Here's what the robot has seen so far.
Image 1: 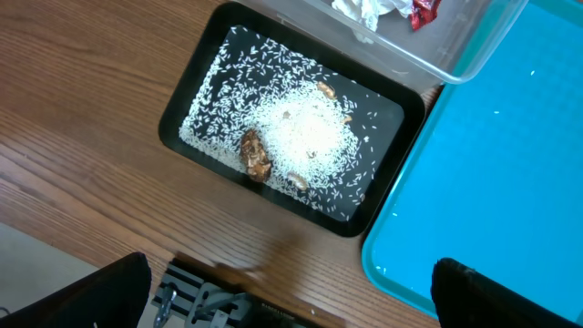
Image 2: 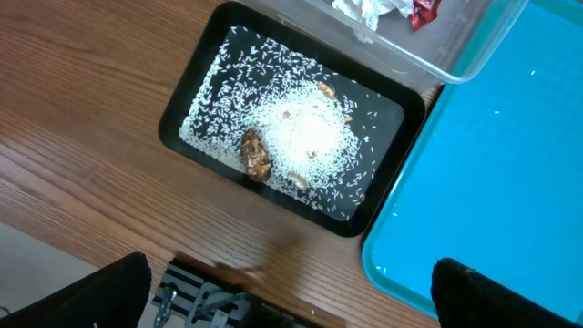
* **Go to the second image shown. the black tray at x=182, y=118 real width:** 20 centimeters.
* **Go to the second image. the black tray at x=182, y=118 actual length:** 28 centimeters.
